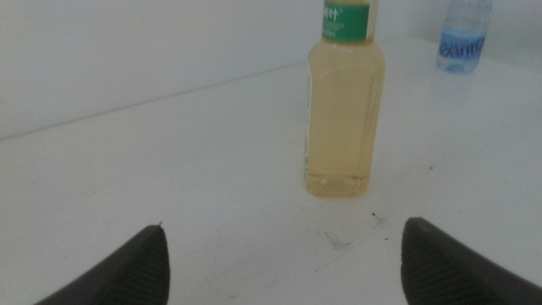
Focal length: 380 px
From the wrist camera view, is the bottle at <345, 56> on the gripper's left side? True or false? False.
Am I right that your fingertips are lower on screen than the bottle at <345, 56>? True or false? True.
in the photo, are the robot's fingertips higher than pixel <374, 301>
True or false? True.
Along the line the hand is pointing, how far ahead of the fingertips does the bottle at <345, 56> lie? 7.7 in.
